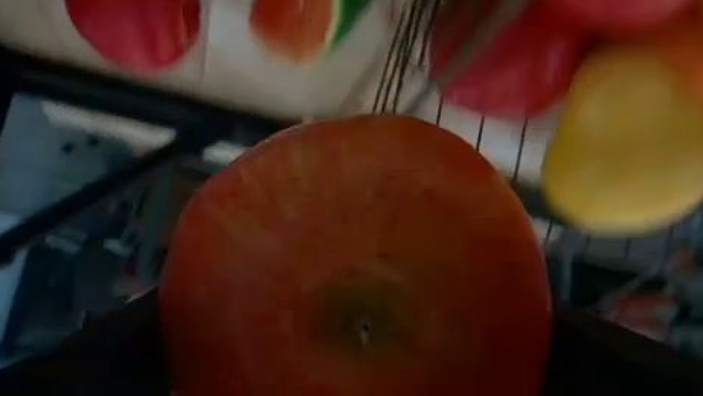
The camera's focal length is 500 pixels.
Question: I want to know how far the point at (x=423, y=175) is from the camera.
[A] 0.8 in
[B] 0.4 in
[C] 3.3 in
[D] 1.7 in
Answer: [C] 3.3 in

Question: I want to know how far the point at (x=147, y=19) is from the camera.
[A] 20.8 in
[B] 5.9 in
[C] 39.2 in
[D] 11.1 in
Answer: [D] 11.1 in

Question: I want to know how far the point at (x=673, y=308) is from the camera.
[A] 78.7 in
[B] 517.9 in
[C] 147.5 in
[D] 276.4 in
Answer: [C] 147.5 in

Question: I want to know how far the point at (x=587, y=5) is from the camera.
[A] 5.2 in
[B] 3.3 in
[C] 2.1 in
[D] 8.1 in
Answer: [D] 8.1 in

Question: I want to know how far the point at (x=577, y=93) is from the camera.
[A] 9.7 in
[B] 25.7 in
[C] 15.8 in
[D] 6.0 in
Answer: [A] 9.7 in

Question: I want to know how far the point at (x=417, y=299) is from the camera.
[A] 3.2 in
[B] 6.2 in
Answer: [A] 3.2 in

